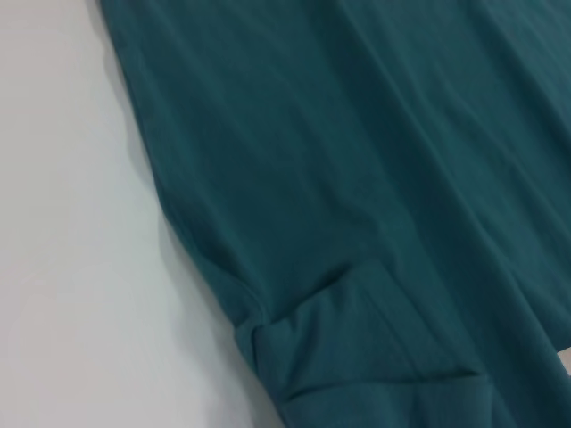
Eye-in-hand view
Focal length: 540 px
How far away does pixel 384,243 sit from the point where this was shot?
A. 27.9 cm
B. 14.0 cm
A

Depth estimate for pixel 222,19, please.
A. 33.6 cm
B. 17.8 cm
A

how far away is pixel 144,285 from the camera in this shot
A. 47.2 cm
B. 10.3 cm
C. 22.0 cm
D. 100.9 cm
C

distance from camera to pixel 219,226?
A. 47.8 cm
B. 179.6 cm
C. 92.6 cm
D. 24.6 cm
D

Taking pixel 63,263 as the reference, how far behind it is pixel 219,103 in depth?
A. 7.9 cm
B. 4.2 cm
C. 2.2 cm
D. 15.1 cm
A

